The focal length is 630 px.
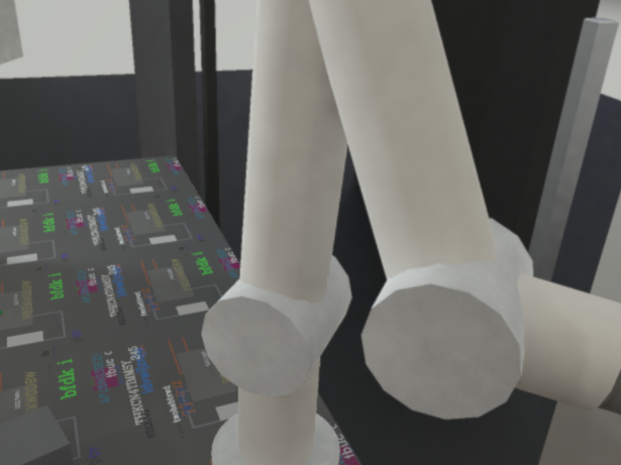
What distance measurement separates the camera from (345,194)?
9.701 ft

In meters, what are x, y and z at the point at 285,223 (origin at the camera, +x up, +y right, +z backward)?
(0.005, -0.013, -0.330)

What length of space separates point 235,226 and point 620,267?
6.235 feet

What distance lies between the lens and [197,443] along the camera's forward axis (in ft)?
1.585

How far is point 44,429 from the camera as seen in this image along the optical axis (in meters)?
0.431

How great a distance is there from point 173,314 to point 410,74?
0.438 meters

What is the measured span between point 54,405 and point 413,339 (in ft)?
1.190

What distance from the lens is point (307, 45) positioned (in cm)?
28.6

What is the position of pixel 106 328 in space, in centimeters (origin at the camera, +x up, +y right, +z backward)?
(-9.1, -19.3, -60.5)

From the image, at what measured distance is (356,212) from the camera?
2.787 m

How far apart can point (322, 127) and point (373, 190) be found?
5.0cm

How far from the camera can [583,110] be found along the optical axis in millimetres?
1510

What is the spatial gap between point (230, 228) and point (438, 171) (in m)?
2.361

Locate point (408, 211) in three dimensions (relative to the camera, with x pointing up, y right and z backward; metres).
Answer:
(0.009, 0.041, -0.266)

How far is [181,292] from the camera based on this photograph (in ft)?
2.186

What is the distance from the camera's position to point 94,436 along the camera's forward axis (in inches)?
19.12

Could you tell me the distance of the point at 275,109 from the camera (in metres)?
0.304

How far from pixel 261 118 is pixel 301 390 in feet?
0.571
